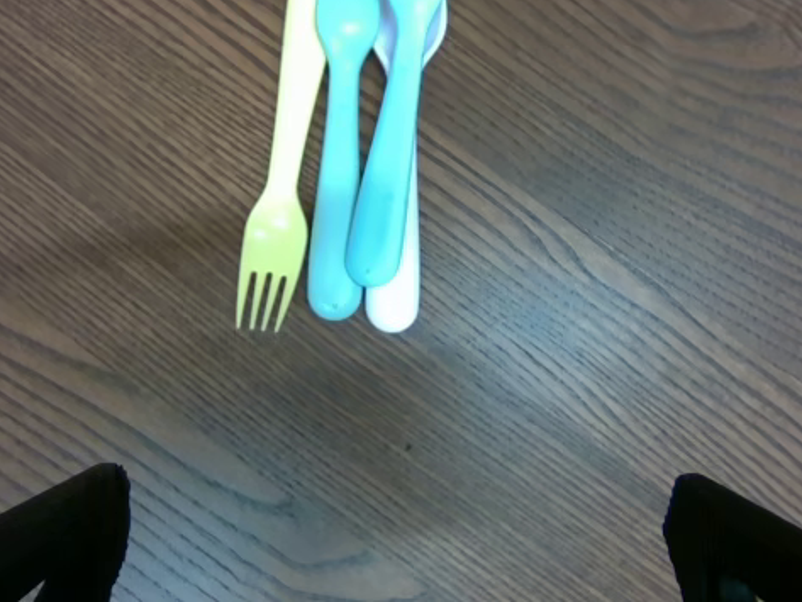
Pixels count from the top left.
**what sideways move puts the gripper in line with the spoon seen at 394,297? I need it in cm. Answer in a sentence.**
The lateral move that lines the hand up with the spoon seen at 394,297 is 0.3 cm to the left.

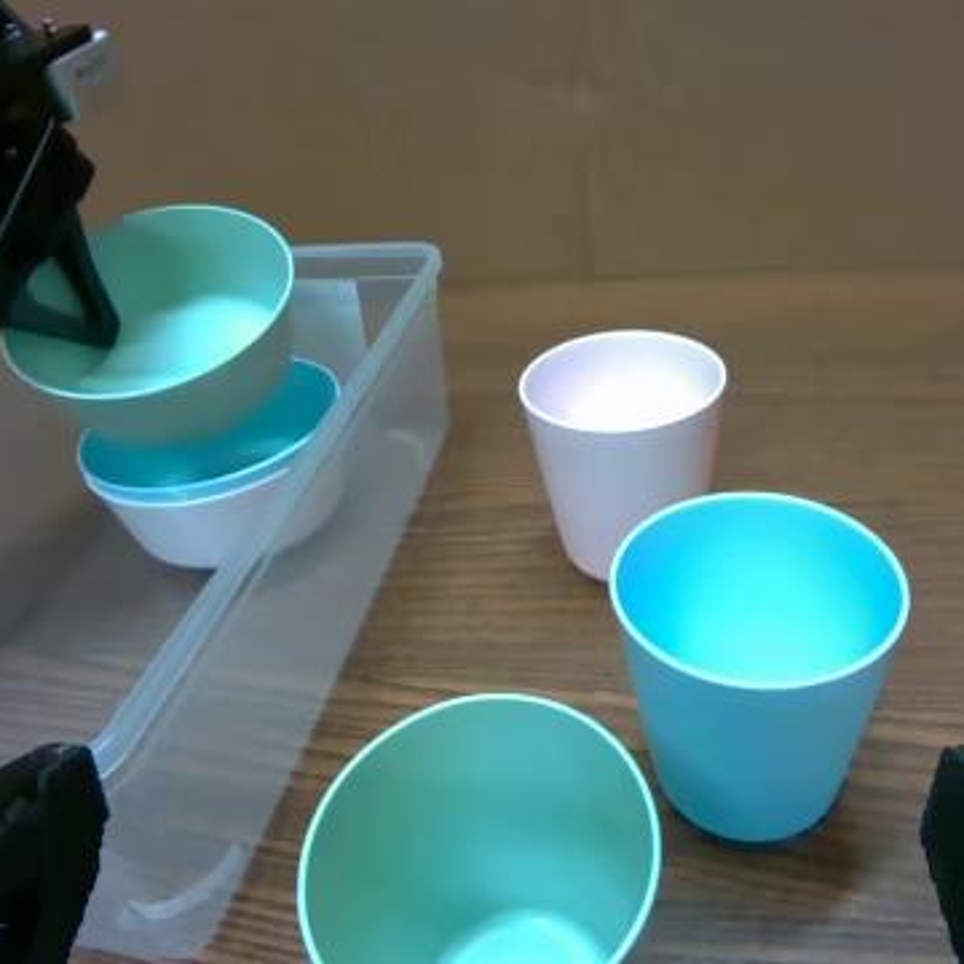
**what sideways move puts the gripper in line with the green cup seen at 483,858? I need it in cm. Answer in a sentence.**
The lateral move that lines the hand up with the green cup seen at 483,858 is 0.5 cm to the left.

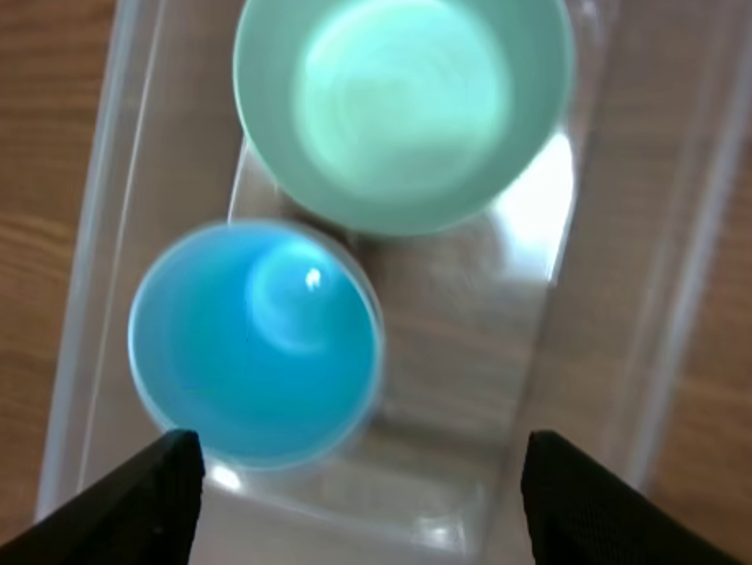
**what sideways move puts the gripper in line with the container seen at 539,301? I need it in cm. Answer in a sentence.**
The lateral move that lines the hand up with the container seen at 539,301 is 8.7 cm to the right.

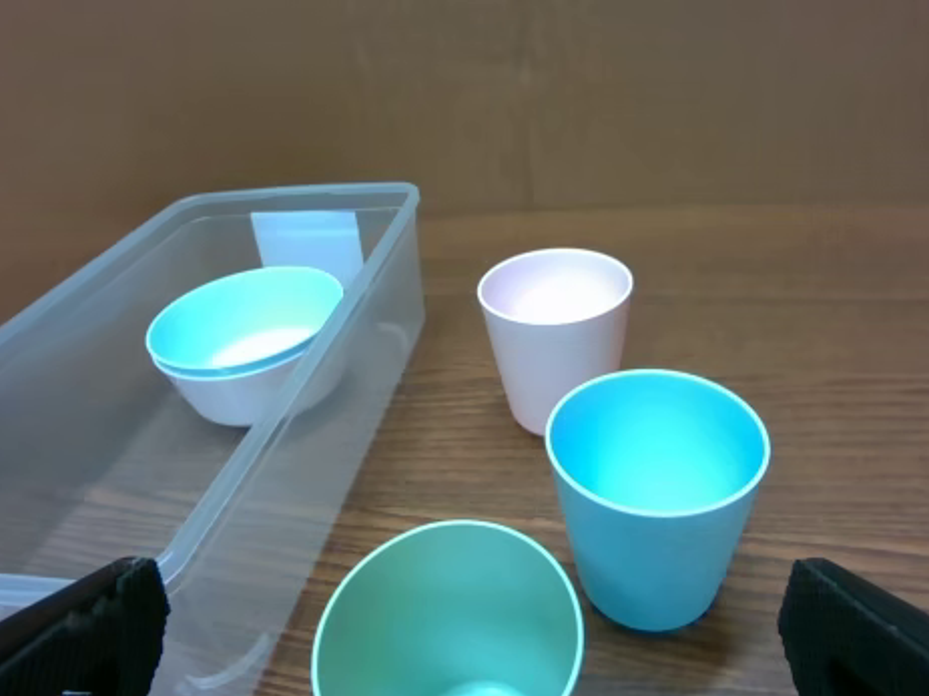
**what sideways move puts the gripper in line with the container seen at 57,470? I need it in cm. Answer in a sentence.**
The lateral move that lines the hand up with the container seen at 57,470 is 22.8 cm to the left.

